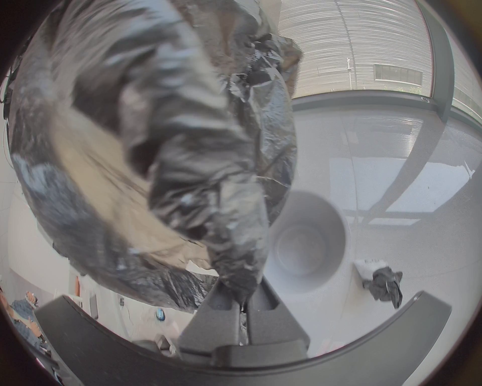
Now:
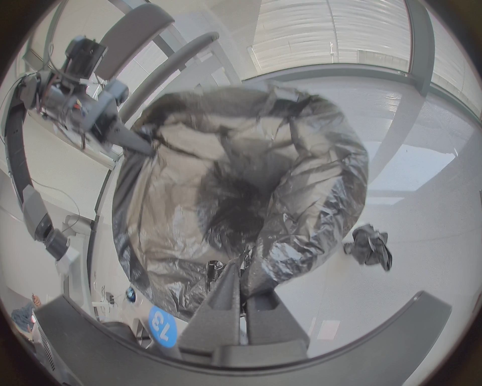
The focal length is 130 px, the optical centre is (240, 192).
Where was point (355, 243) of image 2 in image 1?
[374, 282]
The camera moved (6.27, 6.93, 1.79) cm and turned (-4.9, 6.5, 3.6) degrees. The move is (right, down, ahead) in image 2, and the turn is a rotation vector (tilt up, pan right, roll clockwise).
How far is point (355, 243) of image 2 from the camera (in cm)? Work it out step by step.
Same point in image 1: (374, 282)
Lens distortion: too large to triangulate
Depth by eye ~ 21.1 cm
